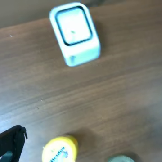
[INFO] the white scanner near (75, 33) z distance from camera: 33.9 cm
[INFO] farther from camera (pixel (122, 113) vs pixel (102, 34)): Pixel (102, 34)
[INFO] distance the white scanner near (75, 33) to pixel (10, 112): 24.4 cm
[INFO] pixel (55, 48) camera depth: 41.2 cm
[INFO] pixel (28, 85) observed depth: 38.6 cm
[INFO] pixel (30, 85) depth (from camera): 38.5 cm
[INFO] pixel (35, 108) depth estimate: 36.8 cm
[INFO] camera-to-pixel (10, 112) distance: 36.8 cm
